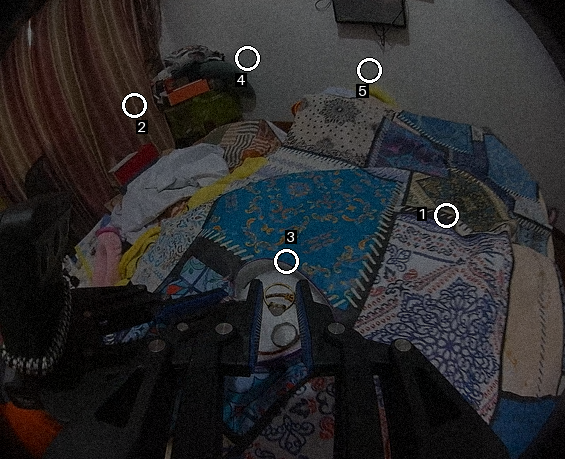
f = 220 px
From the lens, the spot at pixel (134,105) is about 1.22 m away.
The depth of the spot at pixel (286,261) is 0.24 m.
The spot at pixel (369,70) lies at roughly 0.92 m from the camera.
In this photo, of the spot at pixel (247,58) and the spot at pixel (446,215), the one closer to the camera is the spot at pixel (446,215).
